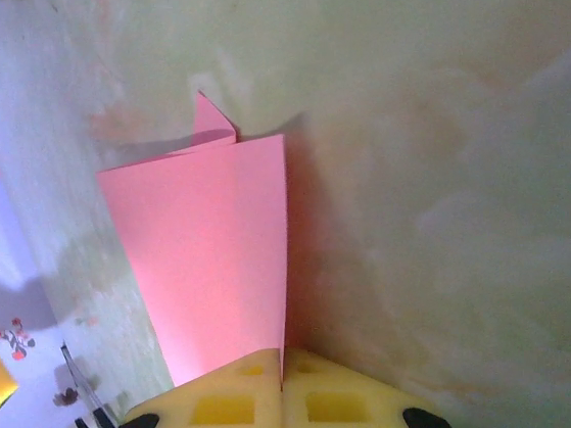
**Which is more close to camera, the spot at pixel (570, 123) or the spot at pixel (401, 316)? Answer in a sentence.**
Of the two, the spot at pixel (570, 123) and the spot at pixel (401, 316), the one nearest the camera is the spot at pixel (570, 123).

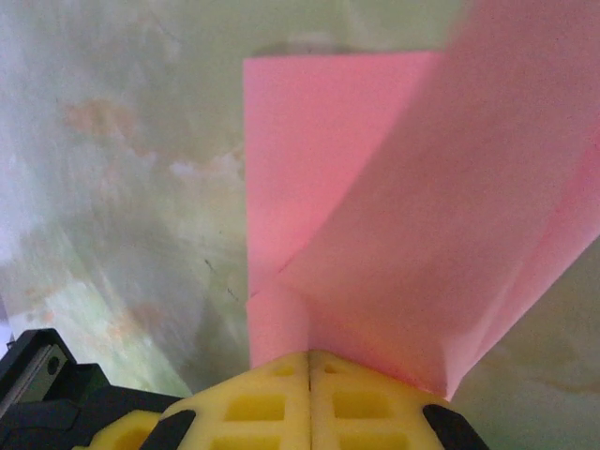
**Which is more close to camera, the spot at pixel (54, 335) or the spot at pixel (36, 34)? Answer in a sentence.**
Of the two, the spot at pixel (54, 335) and the spot at pixel (36, 34), the one nearest the camera is the spot at pixel (54, 335).

